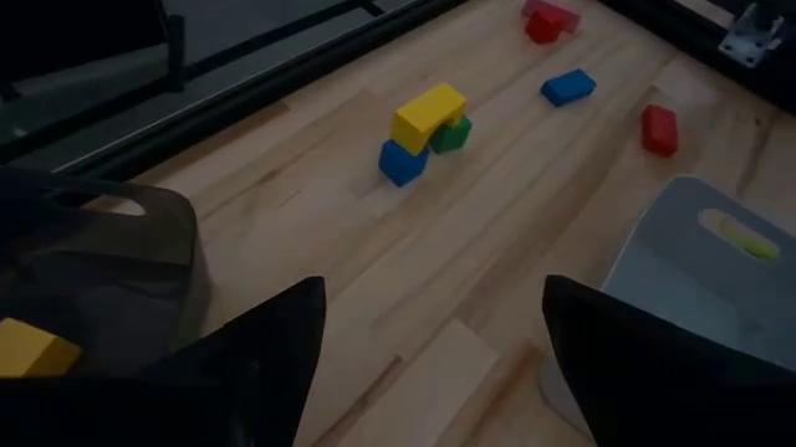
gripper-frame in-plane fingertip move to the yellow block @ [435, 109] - Right by 17 millimeters, then up by 34 millimeters.
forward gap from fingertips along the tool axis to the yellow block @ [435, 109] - 239 millimeters.
